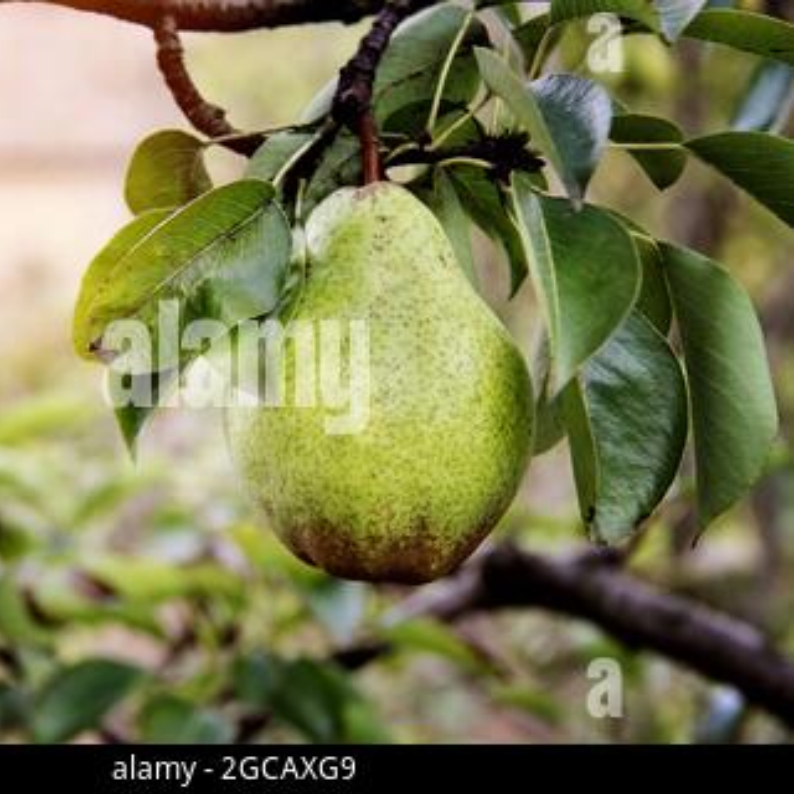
**narrower than 5.9 inches, the green pear?
Options: Yes | No**
Yes

**Where along the depth axis is the twig located at (194, 98), counting from the camera?
Options: 48 inches | 23 inches | 202 inches | 98 inches**
23 inches

**What's the distance from my viewpoint to the green pear?
Options: 44 inches | 21 inches | 31 inches**
21 inches

